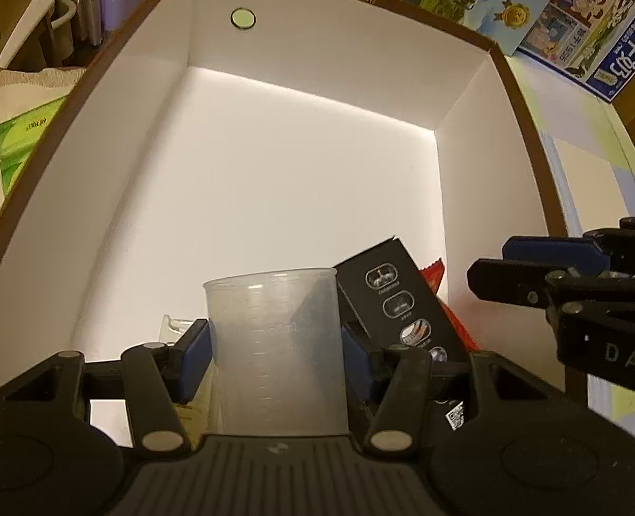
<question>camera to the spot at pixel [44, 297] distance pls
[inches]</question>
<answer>around 5.7 inches</answer>
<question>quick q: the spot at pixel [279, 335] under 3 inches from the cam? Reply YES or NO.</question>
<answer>NO</answer>
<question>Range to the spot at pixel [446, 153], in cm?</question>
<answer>around 32.1 centimetres</answer>
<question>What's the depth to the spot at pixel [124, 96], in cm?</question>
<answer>around 18.3 centimetres</answer>
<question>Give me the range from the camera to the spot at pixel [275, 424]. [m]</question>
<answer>around 0.133 metres</answer>
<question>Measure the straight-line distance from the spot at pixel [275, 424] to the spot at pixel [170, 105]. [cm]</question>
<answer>around 25.2 centimetres</answer>
